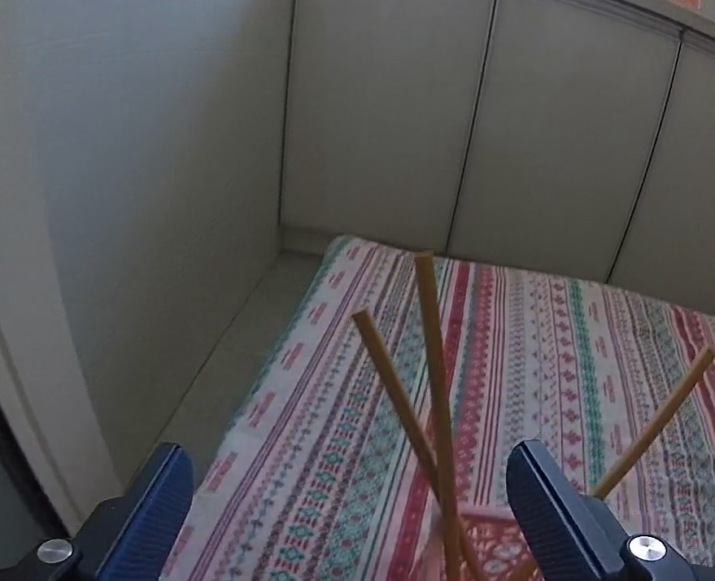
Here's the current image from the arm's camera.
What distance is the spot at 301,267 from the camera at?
1.204 m
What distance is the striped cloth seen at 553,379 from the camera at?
0.469 m
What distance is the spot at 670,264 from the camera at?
1.045 m
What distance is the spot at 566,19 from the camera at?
0.831 m
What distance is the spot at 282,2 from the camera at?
0.859 m
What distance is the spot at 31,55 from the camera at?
0.323 m
